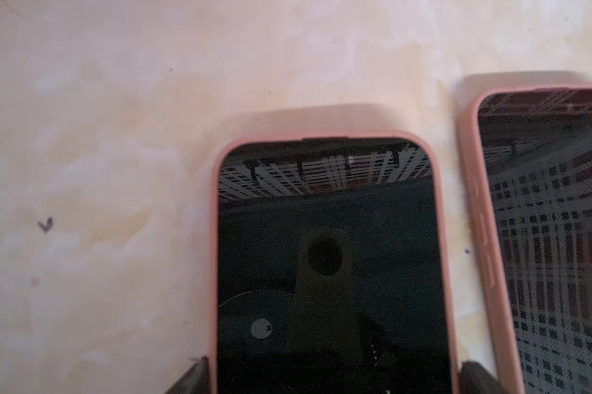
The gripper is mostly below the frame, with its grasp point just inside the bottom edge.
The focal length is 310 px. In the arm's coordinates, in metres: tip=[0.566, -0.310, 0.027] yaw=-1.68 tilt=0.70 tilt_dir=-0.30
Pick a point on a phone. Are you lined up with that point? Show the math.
Phone: at (333, 314)
Spot straight below the gripper: (333, 381)
Gap right in the picture ~ 0.000 m
Gap up in the picture ~ 0.018 m
Picture right, in the arm's axes = (cos(yaw), sin(yaw)) = (cos(-1.68), sin(-1.68)) = (-0.109, -0.994)
Picture up, in the arm's axes = (-sin(yaw), cos(yaw)) = (0.994, -0.109)
Move = gap right * picture right + gap up * picture up = 0.000 * (-0.109, -0.994) + 0.018 * (0.994, -0.109) = (0.018, -0.002) m
Target = tip + move = (0.566, -0.310) + (0.018, -0.002) = (0.584, -0.312) m
Distance to move = sqrt(0.018**2 + (-0.002)**2) = 0.018 m
Lined up (within 0.02 m)? 0.018 < 0.02, so yes
